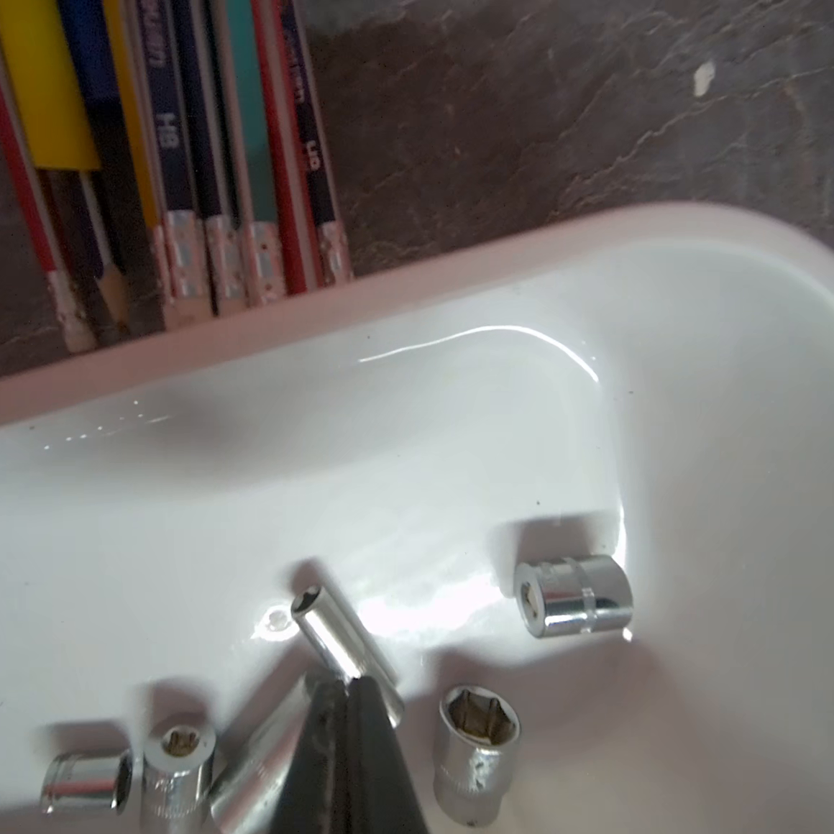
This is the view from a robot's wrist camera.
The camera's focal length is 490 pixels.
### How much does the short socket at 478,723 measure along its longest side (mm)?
Probably 42 millimetres.

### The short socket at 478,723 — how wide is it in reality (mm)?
24 millimetres or so.

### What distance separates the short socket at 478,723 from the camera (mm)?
About 151 millimetres from the camera.

